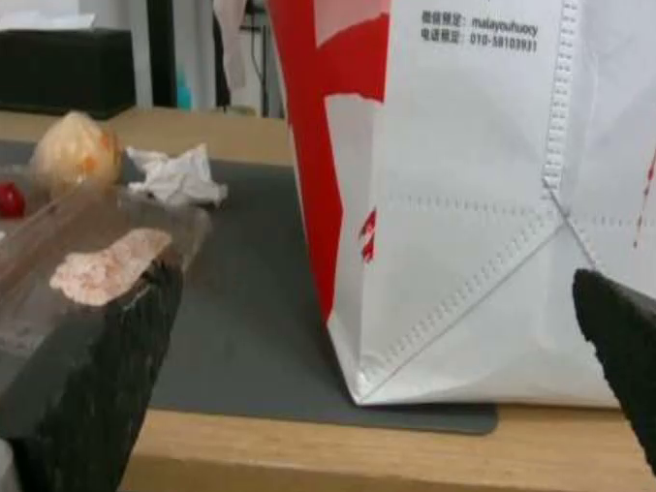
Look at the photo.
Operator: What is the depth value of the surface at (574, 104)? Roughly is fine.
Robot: 23 cm
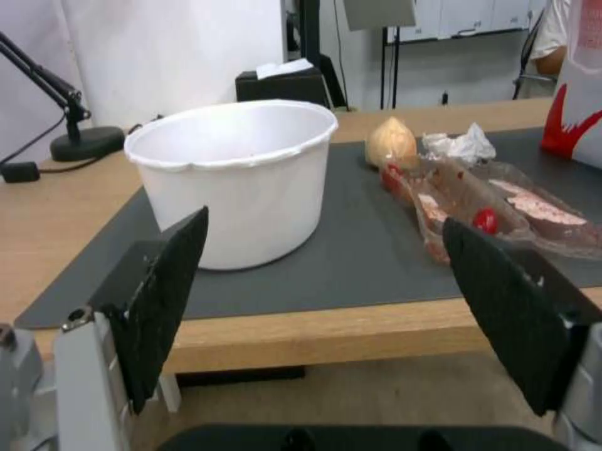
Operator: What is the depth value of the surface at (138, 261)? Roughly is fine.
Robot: 9 cm
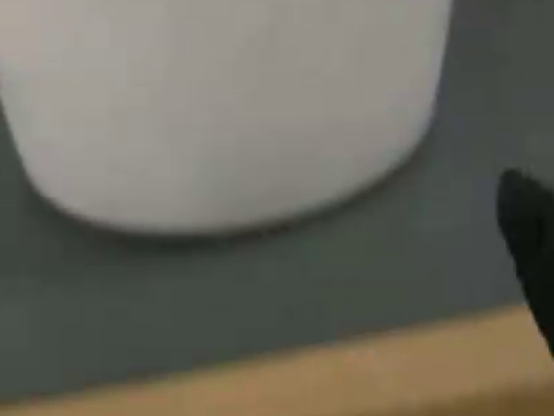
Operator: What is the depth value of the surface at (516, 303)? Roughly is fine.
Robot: 20 cm
